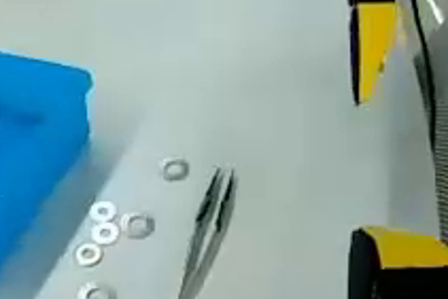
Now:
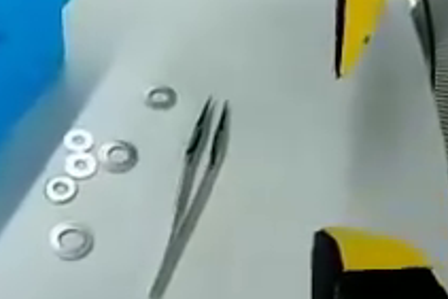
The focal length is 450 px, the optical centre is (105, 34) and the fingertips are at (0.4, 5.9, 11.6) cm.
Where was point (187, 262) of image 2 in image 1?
out of view
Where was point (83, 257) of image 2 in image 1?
out of view
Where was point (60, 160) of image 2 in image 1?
[87, 229]
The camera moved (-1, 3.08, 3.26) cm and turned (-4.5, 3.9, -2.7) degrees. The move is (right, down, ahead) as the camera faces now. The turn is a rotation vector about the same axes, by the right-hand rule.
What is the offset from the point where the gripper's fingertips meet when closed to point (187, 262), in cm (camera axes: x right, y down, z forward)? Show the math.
Match in image 1: out of view, so can't triangulate
Depth by eye: about 17.2 cm
Right of the camera: about 3.5 cm
Down from the camera: about 9.8 cm
Offset = (right, down, depth) - fingertips = (3.5, 9.8, 17.2) - (0.4, 5.9, 11.6) = (3.1, 3.9, 5.6) cm
Between the fingers? no
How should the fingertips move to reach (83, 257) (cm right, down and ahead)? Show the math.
Match in image 1: out of view, so can't triangulate
Depth by eye: about 17.6 cm
Right of the camera: about -0.9 cm
Down from the camera: about 9.6 cm
Offset = (right, down, depth) - fingertips = (-0.9, 9.6, 17.6) - (0.4, 5.9, 11.6) = (-1.3, 3.7, 6.0) cm
Between the fingers? no
